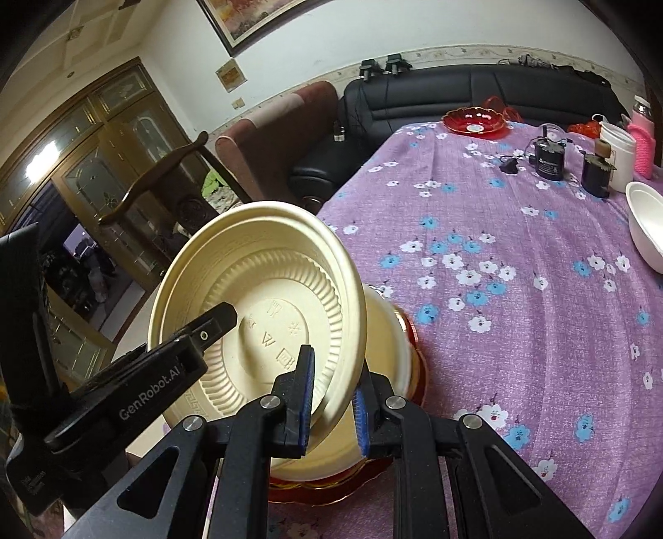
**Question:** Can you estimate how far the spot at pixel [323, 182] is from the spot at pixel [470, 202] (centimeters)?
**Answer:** About 104.2 centimeters.

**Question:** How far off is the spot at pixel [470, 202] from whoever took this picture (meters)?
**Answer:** The spot at pixel [470, 202] sits about 0.307 meters away.

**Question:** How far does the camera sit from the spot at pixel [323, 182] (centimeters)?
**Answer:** The camera is 123.7 centimeters from the spot at pixel [323, 182].

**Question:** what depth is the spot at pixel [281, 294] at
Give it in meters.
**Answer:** Roughly 0.163 meters.

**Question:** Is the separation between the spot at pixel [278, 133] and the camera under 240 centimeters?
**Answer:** yes

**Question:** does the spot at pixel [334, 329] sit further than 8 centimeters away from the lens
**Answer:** yes

